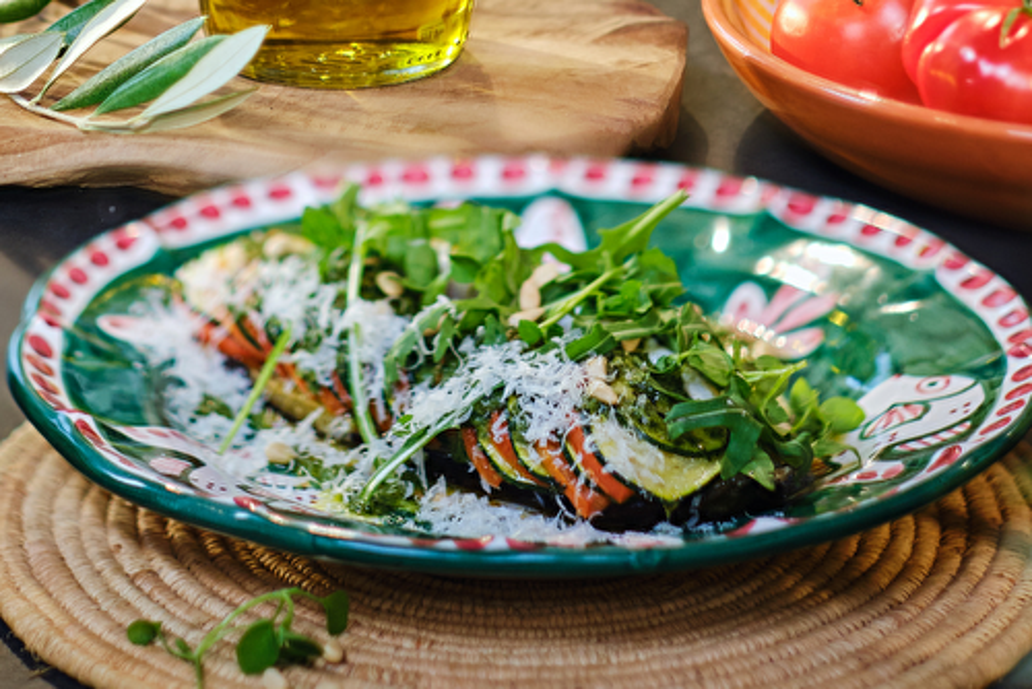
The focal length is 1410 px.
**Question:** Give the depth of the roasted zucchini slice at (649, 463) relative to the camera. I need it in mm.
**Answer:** 399 millimeters

